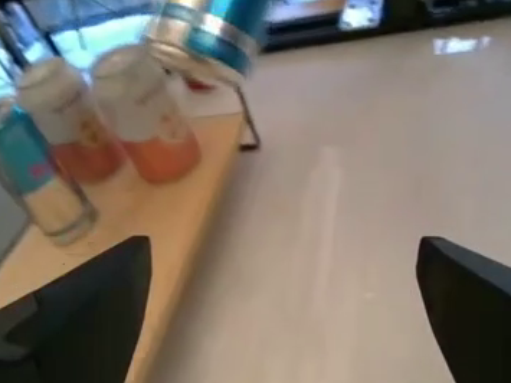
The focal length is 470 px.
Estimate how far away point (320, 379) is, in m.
0.31
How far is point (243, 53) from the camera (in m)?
0.21
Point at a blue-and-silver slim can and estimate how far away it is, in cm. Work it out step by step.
Location: (55, 200)
Edges: (8, 189), (49, 157)
Span in pixels = sqrt((49 - 8)^2 + (189 - 157)^2) = 52 px
True span: about 4.1 cm
Distance from the camera = focal length * true span / span in pixels = 470 * 4.1 / 52 = 37.1 cm
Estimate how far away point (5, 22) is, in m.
2.51
